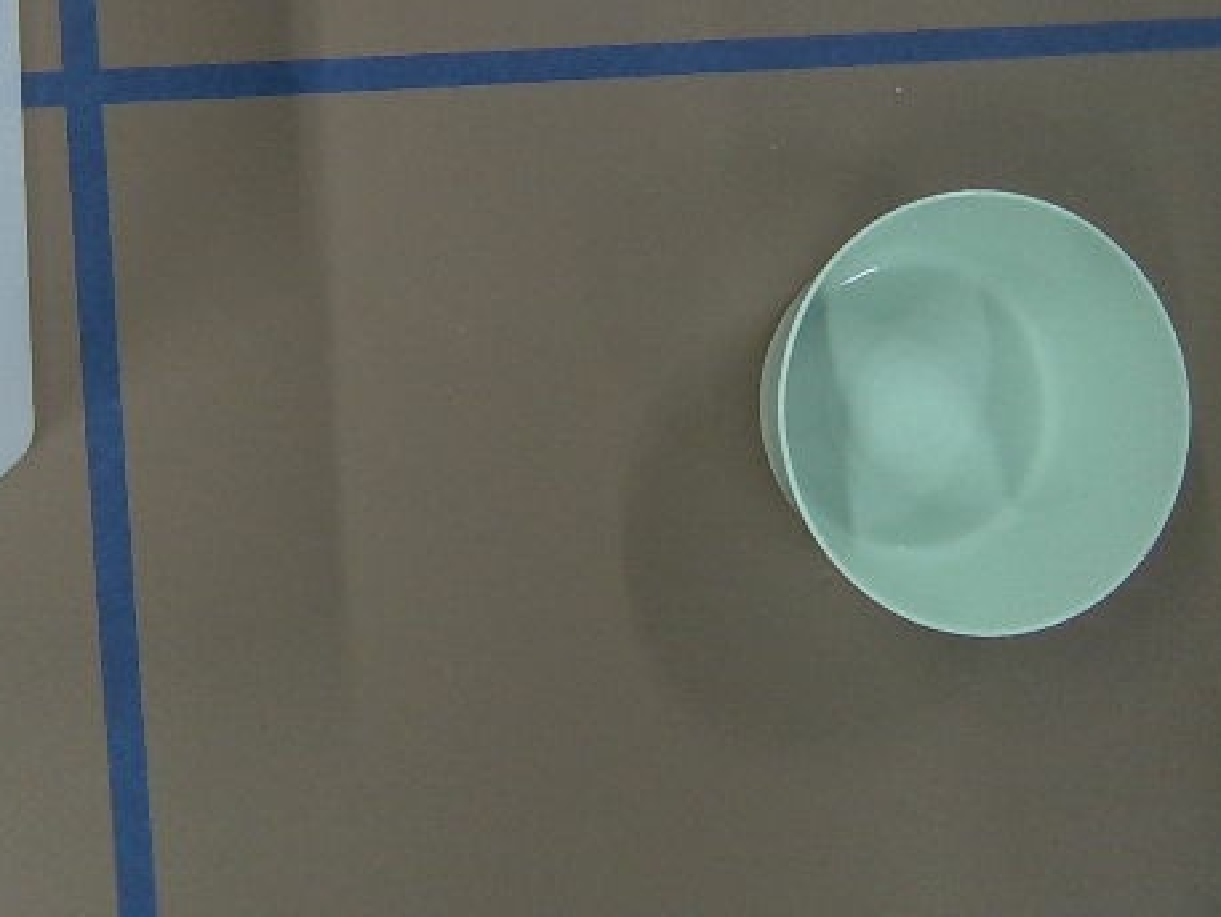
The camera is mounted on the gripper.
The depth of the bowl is thirty-eight centimetres.
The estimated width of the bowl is twelve centimetres.
